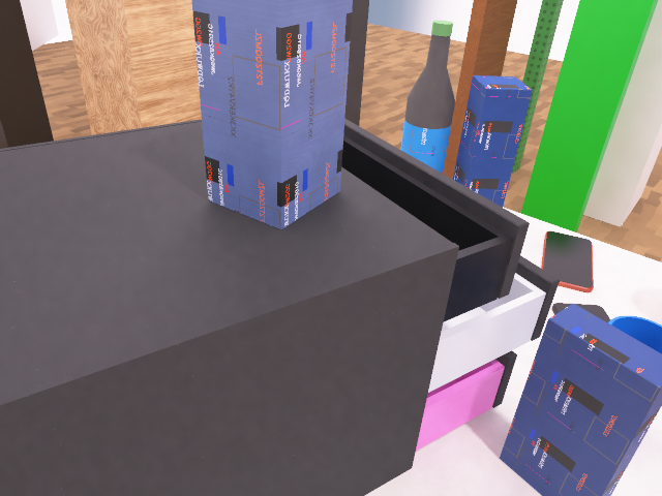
### Which one's nearer, the point at [563, 213] or the point at [67, 475]?
the point at [67, 475]

### Which is closer: the point at [340, 472], the box at [491, 134]?
the point at [340, 472]

### Report the depth value at the phone at [569, 260]. I need it in millimeters.
806 mm

### Which object lies further away from the lens, the point at [427, 334] or the bottle at [431, 103]?
the bottle at [431, 103]

### Which would the camera see as farther away: the point at [483, 233] or the point at [510, 89]?
the point at [510, 89]

### How far does the box at [491, 134] sit from the phone at [569, 260] (millimeters)?
223 mm

### Tell me the distance from the camera to the point at [312, 224]. I need it in millimeters.
386 mm

